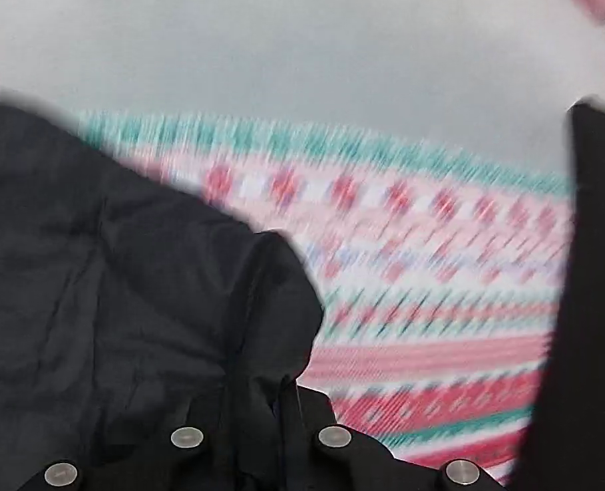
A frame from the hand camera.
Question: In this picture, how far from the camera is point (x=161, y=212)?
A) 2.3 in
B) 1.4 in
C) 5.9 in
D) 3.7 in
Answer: C)

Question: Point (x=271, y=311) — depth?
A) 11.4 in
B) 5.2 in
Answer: B)

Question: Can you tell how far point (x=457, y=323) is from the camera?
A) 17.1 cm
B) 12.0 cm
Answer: A)

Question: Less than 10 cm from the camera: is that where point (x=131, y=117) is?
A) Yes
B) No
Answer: B)

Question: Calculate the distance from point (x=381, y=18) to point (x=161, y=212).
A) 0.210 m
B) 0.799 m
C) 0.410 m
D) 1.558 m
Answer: A)

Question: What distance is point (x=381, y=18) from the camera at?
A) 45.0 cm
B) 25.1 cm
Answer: B)

